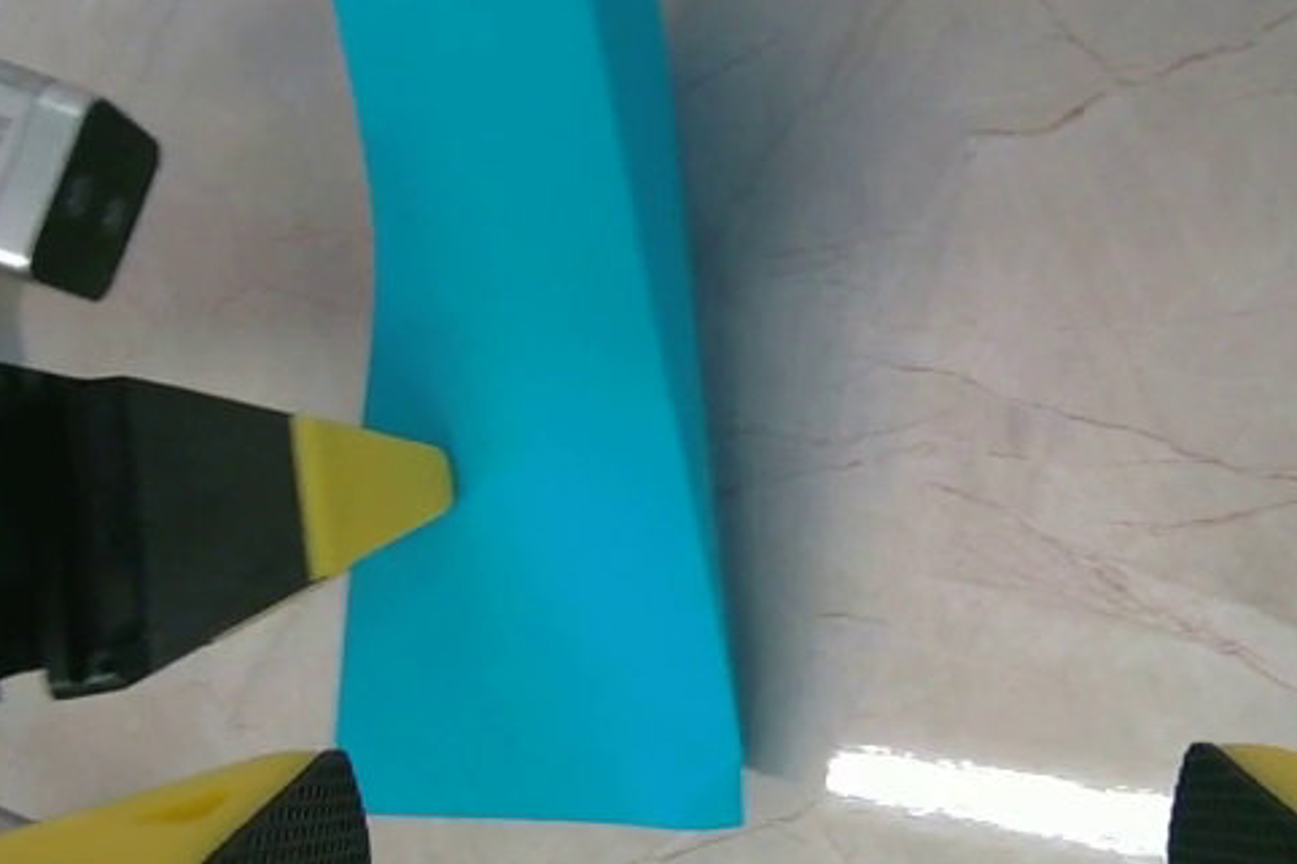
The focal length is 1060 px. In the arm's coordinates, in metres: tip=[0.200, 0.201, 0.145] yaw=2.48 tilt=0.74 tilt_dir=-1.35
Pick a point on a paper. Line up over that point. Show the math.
Paper: pixel (536, 660)
Going straight down, the gripper lands at: (1164, 570)
Offset right in the picture ≈ -0.132 m
Offset up in the picture ≈ -0.028 m
Picture right, in the arm's axes = (cos(yaw), sin(yaw)) = (cos(2.48), sin(2.48)) = (-0.789, 0.614)
Picture up, in the arm's axes = (-sin(yaw), cos(yaw)) = (-0.614, -0.789)
Move = offset right × picture right + offset up × picture up = -0.132 × (-0.789, 0.614) + (-0.028) × (-0.614, -0.789) = (0.121, -0.059) m
New position = tip + move = (0.200, 0.201) + (0.121, -0.059) = (0.321, 0.142) m
Distance to move = √(0.121² + (-0.059)²) = 0.135 m
Lined up before the move (within 0.02 m)? 0.135 ≥ 0.02, so no
